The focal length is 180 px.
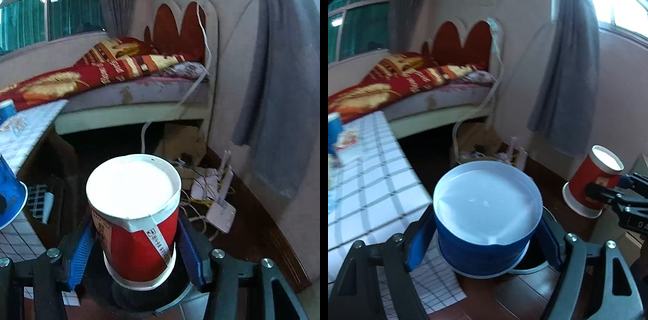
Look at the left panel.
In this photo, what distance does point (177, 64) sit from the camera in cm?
75.9

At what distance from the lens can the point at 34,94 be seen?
0.571 meters

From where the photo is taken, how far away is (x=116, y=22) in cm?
156.9

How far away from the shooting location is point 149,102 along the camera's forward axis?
2.634 feet

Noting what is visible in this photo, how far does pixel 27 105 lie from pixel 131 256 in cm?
77.7

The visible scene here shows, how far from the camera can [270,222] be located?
1.987 feet

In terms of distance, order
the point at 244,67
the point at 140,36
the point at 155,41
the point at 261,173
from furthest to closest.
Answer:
1. the point at 140,36
2. the point at 155,41
3. the point at 244,67
4. the point at 261,173

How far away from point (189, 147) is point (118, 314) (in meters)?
0.896

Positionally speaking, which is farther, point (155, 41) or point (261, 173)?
point (155, 41)

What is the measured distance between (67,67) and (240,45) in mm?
1929

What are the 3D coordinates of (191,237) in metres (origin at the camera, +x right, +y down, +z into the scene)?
(0.018, 0.041, 0.088)

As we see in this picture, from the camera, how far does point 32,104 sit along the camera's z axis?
1.883 feet

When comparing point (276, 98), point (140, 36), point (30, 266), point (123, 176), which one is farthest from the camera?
point (140, 36)

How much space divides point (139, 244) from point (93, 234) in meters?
0.032

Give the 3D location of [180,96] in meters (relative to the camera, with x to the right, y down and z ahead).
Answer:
(0.108, -0.312, 0.836)

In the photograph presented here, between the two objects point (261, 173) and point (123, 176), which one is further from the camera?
point (261, 173)

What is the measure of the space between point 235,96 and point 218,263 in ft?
2.772

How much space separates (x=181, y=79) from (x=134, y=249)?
844mm

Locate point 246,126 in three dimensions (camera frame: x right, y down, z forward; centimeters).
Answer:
(28.5, -11.1, 52.2)

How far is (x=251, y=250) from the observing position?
56.0 centimetres

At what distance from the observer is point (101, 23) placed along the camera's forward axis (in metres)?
1.678

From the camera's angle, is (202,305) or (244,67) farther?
(244,67)

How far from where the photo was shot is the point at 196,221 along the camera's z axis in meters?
0.684
